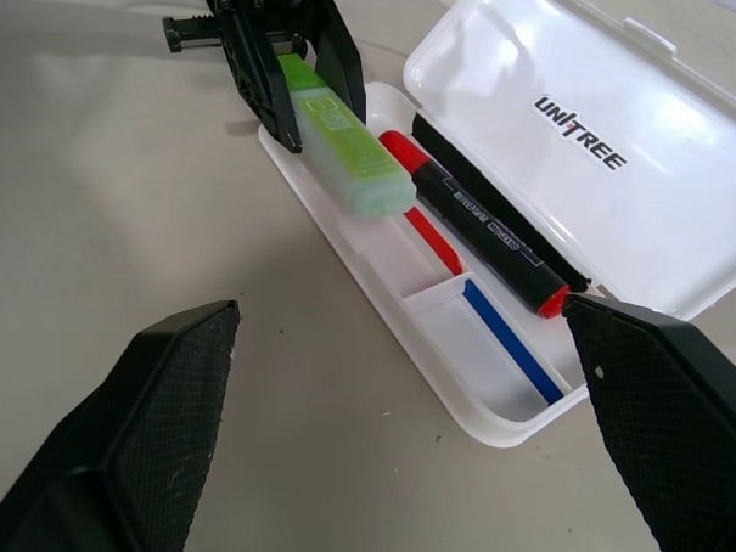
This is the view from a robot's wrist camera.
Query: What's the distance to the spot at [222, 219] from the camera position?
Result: Estimated at 22.2 centimetres.
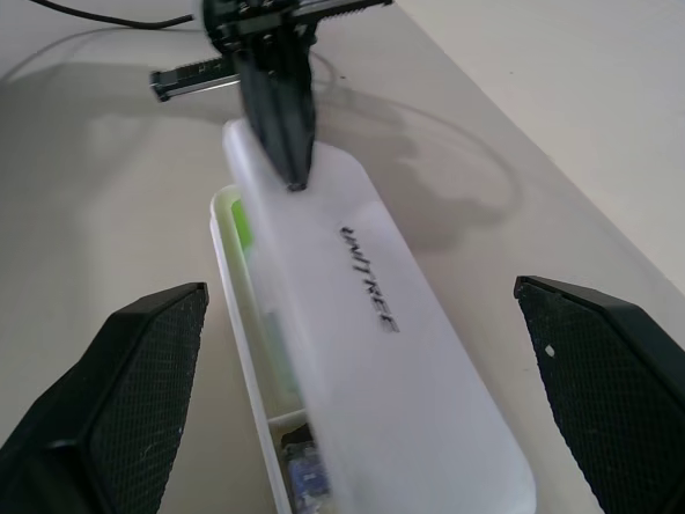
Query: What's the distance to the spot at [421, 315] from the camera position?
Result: Estimated at 17.3 centimetres.
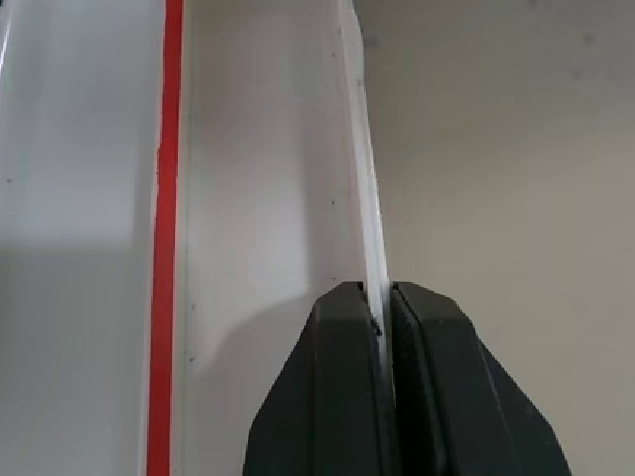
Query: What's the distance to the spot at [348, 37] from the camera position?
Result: Estimated at 12.3 centimetres.
